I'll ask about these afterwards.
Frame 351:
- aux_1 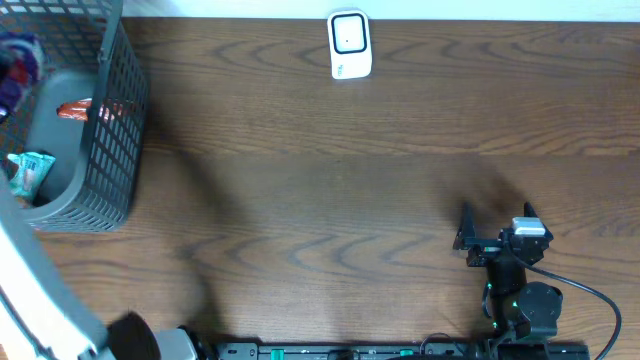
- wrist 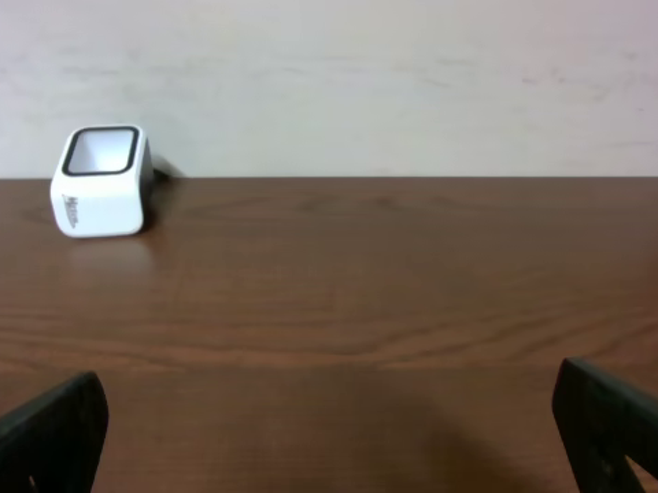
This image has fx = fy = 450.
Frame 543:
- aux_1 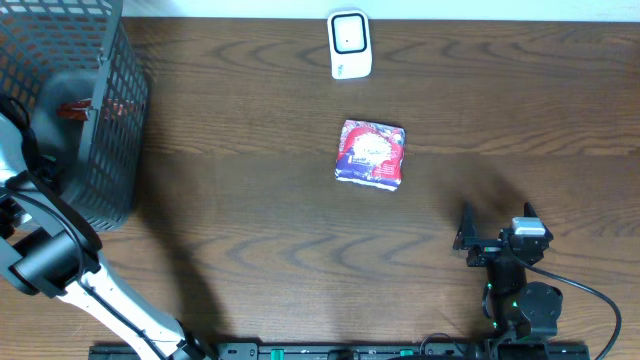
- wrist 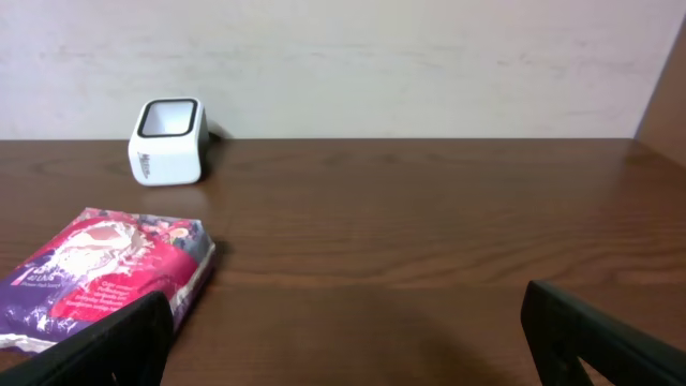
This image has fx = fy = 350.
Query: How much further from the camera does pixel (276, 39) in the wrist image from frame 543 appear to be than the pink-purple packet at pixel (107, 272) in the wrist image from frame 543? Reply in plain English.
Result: Relative to the camera, pixel (276, 39) in the wrist image from frame 543 is deeper than the pink-purple packet at pixel (107, 272) in the wrist image from frame 543 by 28.4 cm.
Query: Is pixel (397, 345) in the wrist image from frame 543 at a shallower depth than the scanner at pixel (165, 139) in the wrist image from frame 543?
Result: yes
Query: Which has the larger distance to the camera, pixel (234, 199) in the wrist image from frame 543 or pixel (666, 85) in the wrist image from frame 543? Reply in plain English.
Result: From the camera's viewpoint, the farther of pixel (234, 199) in the wrist image from frame 543 and pixel (666, 85) in the wrist image from frame 543 is pixel (666, 85) in the wrist image from frame 543.
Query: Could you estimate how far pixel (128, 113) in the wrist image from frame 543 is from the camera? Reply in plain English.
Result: The range from the camera to pixel (128, 113) in the wrist image from frame 543 is 58.4 cm.
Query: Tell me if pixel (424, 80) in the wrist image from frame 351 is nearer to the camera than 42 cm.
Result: no
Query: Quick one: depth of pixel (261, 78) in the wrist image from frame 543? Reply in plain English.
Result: The depth of pixel (261, 78) in the wrist image from frame 543 is 56.0 cm.
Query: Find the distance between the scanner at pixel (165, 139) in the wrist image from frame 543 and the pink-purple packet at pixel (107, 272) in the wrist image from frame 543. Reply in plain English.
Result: Taking depth into account, the scanner at pixel (165, 139) in the wrist image from frame 543 and the pink-purple packet at pixel (107, 272) in the wrist image from frame 543 are 24.6 cm apart.
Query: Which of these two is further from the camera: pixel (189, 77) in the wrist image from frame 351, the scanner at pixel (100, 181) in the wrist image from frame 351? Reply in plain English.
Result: Of pixel (189, 77) in the wrist image from frame 351 and the scanner at pixel (100, 181) in the wrist image from frame 351, the one farther from the camera is pixel (189, 77) in the wrist image from frame 351.
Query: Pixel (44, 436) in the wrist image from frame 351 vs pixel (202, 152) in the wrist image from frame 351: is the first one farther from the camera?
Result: no
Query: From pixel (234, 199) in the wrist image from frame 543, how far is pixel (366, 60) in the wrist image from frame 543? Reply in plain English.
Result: A string stretched from pixel (234, 199) in the wrist image from frame 543 to pixel (366, 60) in the wrist image from frame 543 would measure 29.9 cm.
